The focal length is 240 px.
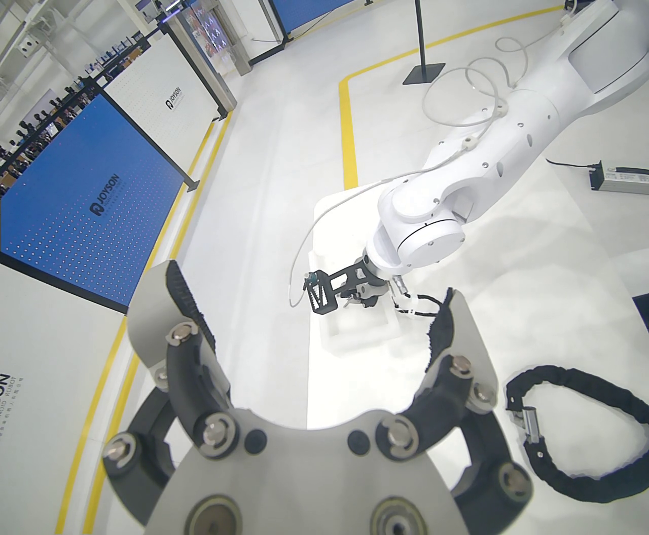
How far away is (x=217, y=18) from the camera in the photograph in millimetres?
3371

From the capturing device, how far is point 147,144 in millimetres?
2159

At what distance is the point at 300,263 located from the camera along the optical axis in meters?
1.506

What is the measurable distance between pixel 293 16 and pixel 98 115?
12.542 feet

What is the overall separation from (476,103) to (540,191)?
5.320ft

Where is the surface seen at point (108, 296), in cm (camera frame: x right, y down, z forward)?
(-148.7, 17.8, 172.8)

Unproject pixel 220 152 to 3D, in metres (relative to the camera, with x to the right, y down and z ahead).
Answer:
(-1.061, -1.415, 2.827)

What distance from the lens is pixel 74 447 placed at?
1.450 meters

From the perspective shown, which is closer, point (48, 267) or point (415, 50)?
point (48, 267)

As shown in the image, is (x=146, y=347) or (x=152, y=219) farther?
(x=152, y=219)

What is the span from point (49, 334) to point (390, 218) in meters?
2.144

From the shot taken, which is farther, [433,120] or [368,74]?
[368,74]

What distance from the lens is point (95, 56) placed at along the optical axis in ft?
12.557

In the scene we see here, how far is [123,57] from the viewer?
6.625 feet

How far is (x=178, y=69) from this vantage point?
8.592ft

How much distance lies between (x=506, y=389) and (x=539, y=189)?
44.5 cm

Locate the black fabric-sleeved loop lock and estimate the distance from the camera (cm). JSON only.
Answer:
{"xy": [557, 373], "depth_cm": 34.4}

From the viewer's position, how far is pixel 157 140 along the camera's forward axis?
2315mm
